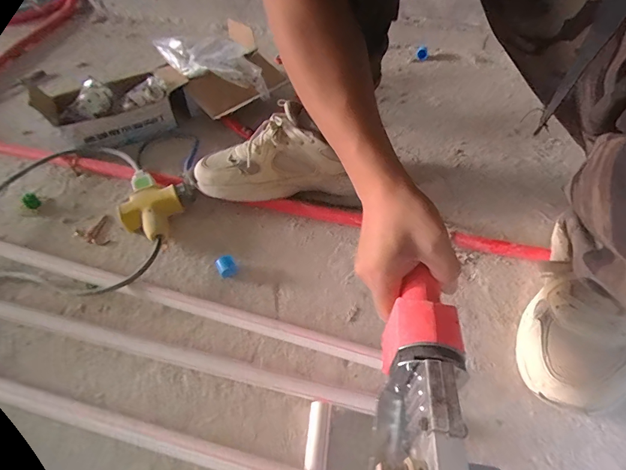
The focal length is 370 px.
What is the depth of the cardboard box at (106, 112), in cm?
67.0
